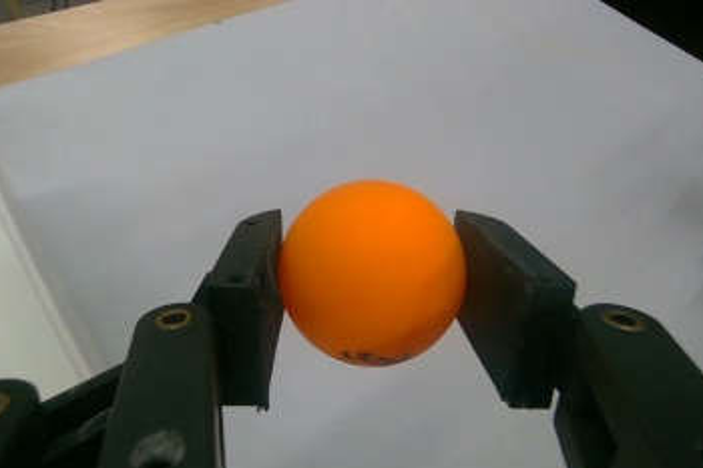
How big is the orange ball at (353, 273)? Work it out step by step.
Actual span ≈ 3.8 cm
Opposite edges: (280, 273), (464, 273)
Span in the image = 464 − 280 = 184 px
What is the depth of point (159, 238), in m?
0.253
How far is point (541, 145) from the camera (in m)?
0.339
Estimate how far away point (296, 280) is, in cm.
8.8
